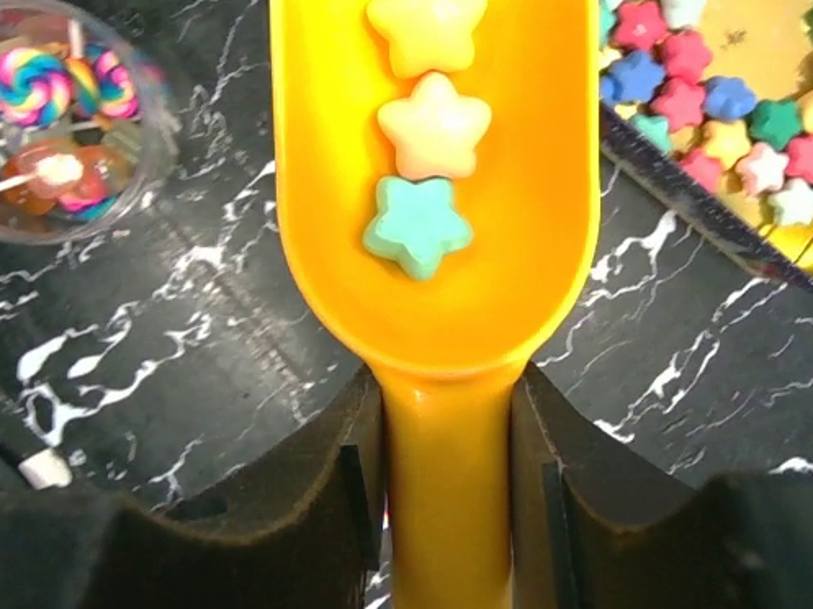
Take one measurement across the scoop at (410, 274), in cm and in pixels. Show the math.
Actual span: about 5.3 cm
Endpoints: (294, 275), (587, 273)
Apparent span = sqrt((587 - 294)^2 + (275 - 273)^2) = 293 px
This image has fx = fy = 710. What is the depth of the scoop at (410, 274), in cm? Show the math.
Depth = focal length * actual span / apparent span = 710 * 5.3 / 293 = 12.8 cm
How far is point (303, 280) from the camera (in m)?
0.126
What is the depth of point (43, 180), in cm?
26.1
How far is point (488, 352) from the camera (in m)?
0.125
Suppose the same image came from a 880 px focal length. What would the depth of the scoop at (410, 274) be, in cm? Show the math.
Depth = focal length * actual span / apparent span = 880 * 5.3 / 293 = 15.9 cm
